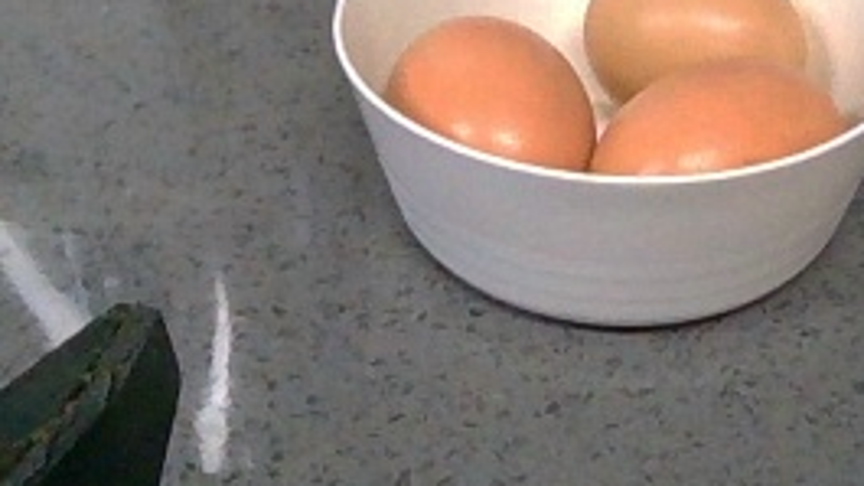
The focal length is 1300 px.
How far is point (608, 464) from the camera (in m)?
0.226
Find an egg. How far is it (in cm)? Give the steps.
Location: (487, 86)
Edges: (403, 55), (592, 118)
Apparent size = sqrt((592 - 403)^2 + (118 - 55)^2) = 199 px
True size ≈ 4.1 cm
Depth = focal length * true size / apparent size = 1300 * 4.1 / 199 = 26.8 cm
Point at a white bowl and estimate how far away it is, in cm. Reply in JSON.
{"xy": [575, 249], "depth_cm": 23.5}
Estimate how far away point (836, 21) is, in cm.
29.4
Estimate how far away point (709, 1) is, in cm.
28.6
